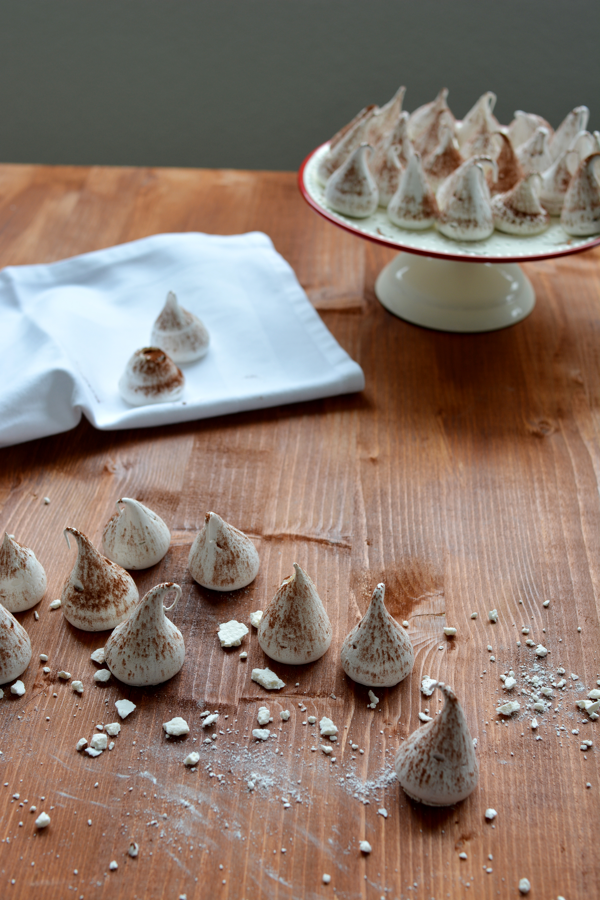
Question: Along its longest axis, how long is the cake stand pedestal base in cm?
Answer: About 12.0 cm, I think.

